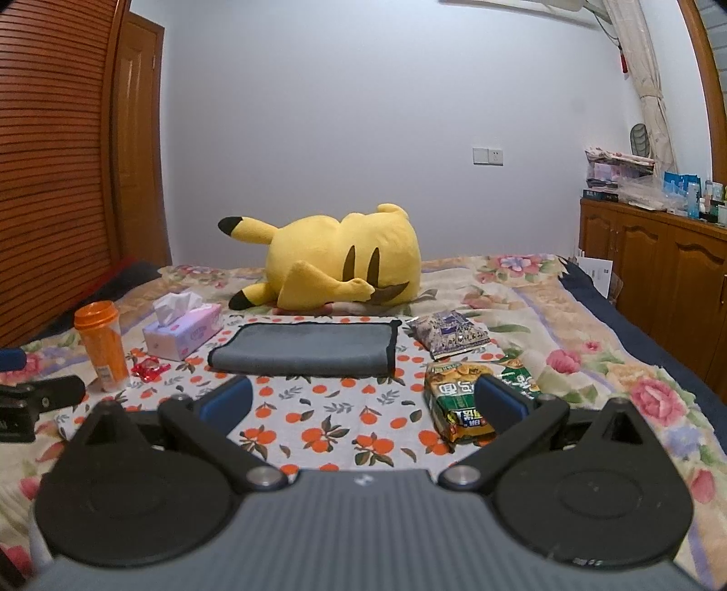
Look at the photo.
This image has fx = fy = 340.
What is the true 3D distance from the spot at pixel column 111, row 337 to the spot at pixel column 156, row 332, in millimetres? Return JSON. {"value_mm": 117}
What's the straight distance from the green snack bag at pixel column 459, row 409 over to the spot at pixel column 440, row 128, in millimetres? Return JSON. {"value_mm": 1678}
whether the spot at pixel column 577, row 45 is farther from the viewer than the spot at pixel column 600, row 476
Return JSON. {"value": true}
